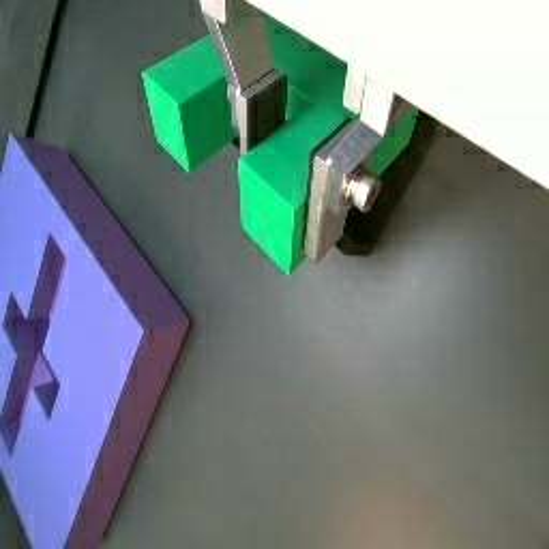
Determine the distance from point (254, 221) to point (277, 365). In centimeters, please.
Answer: 11.7
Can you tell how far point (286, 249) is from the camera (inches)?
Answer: 5.6
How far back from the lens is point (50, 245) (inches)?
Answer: 11.9
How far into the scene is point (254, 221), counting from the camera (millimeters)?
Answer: 154
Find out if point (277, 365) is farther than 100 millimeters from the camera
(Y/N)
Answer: Y.
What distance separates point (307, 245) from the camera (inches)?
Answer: 5.5
